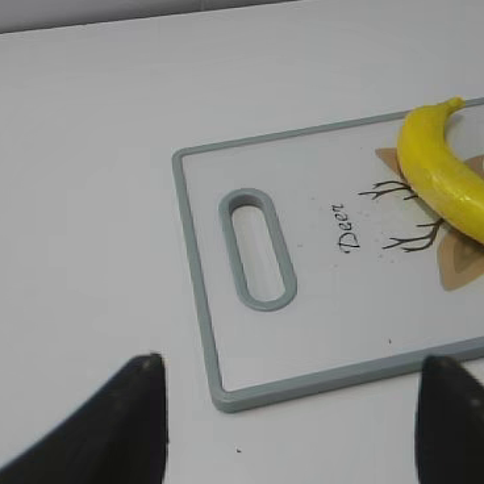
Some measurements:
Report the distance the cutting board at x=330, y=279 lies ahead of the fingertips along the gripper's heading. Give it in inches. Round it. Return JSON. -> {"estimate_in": 12}
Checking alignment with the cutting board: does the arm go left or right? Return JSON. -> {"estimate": "right"}
